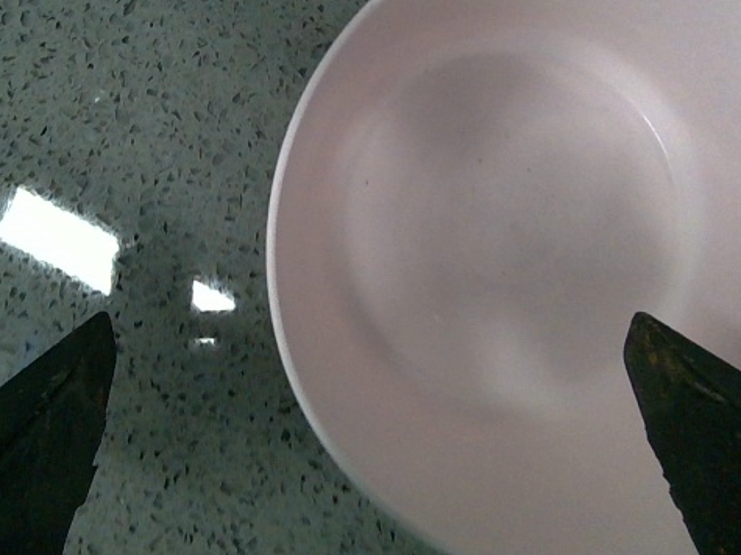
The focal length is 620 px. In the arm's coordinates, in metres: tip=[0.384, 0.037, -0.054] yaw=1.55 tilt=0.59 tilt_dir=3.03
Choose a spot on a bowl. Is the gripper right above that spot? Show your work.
Bowl: at (545, 144)
Where the gripper would land: (330, 299)
Gap right in the picture ≈ 0.052 m
Gap up in the picture ≈ 0.038 m
Picture right, in the arm's axes = (cos(yaw), sin(yaw)) = (cos(1.55), sin(1.55)) = (0.021, 1.000)
Picture up, in the arm's axes = (-sin(yaw), cos(yaw)) = (-1.000, 0.021)
Move = gap right × picture right + gap up × picture up = 0.052 × (0.021, 1.000) + 0.038 × (-1.000, 0.021) = (-0.037, 0.053) m
Goal = tip + move = (0.384, 0.037) + (-0.037, 0.053) = (0.347, 0.090) m
Distance to move = √((-0.037)² + 0.053²) = 0.065 m
Lined up (within 0.02 m)? 0.065 ≥ 0.02, so no
